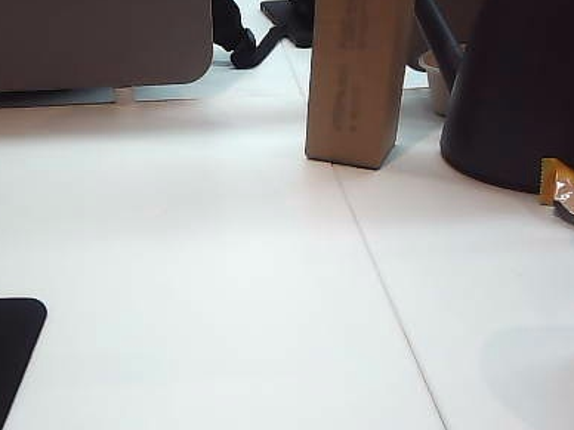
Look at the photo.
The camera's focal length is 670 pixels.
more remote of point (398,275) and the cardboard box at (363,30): the cardboard box at (363,30)
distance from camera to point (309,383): 13.6 inches
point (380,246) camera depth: 18.6 inches
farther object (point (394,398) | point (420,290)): point (420,290)
